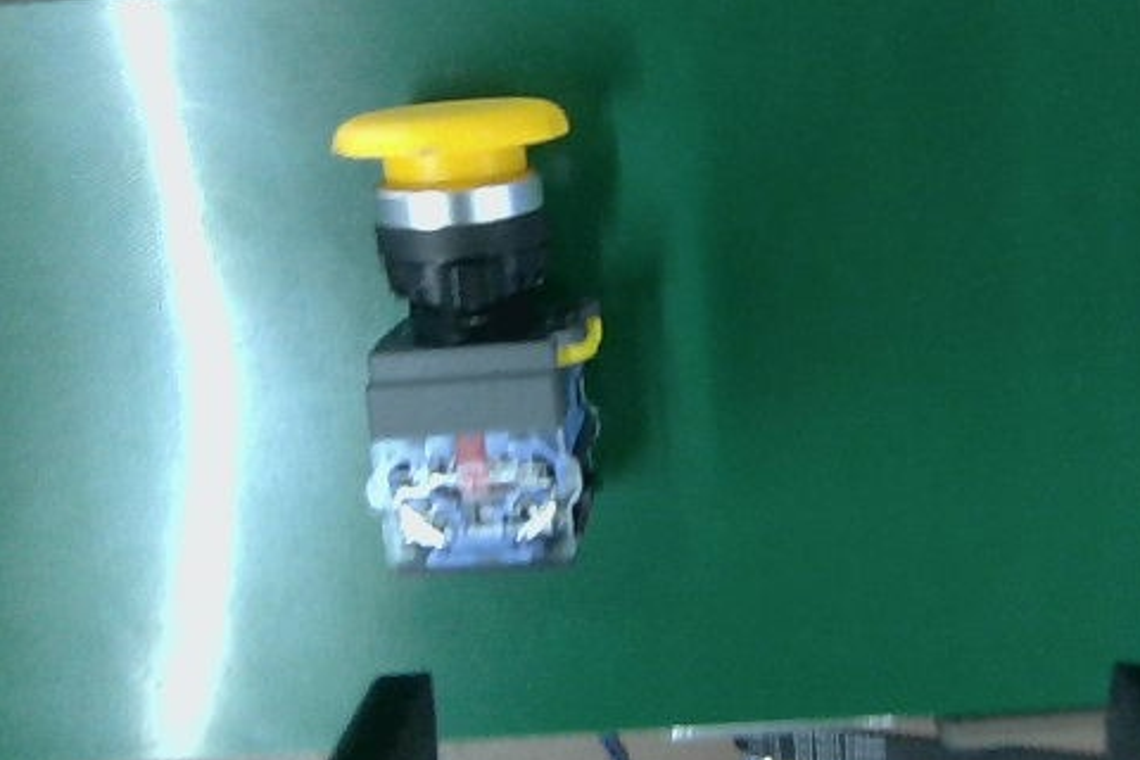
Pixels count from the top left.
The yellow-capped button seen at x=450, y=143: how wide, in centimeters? 1.6 cm
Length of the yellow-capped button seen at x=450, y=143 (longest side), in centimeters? 3.8 cm
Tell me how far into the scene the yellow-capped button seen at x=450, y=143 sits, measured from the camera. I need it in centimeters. 18.6 cm
